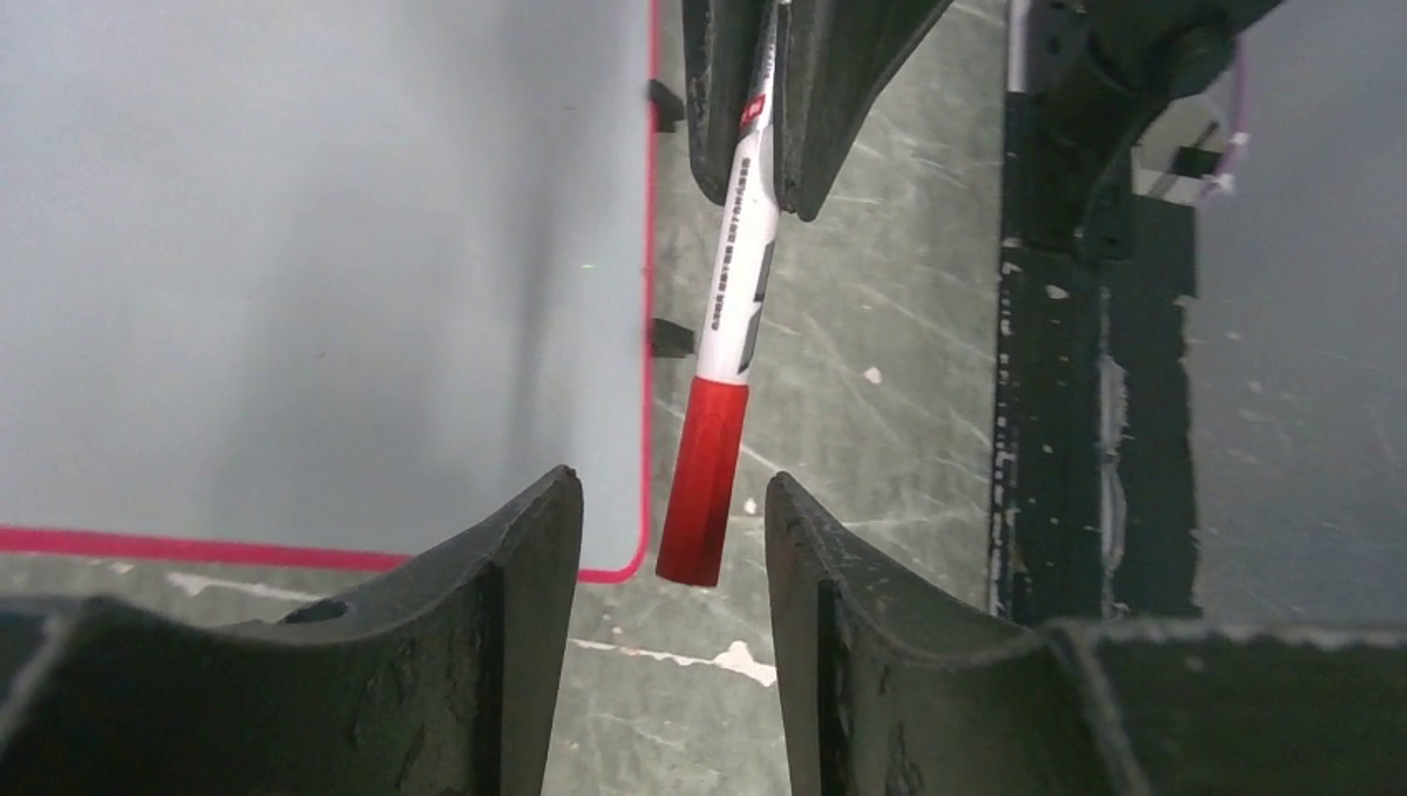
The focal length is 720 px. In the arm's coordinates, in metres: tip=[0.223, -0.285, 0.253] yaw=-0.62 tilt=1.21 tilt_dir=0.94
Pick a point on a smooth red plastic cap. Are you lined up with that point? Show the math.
Smooth red plastic cap: at (710, 440)
Going straight down, the gripper lands at: (672, 486)
Gap right in the image ~ 0.007 m
Gap up in the image ~ 0.005 m
Image right, in the arm's axes = (cos(yaw), sin(yaw)) = (cos(-0.62), sin(-0.62)) = (0.814, -0.581)
Image up, in the arm's axes = (-sin(yaw), cos(yaw)) = (0.581, 0.814)
Move = gap right * image right + gap up * image up = 0.007 * (0.814, -0.581) + 0.005 * (0.581, 0.814) = (0.009, 0.000) m
Goal = tip + move = (0.223, -0.285) + (0.009, 0.000) = (0.232, -0.285) m
Distance to move = sqrt(0.009**2 + 0.000**2) = 0.009 m
Lined up (within 0.02 m)? 0.009 < 0.02, so yes
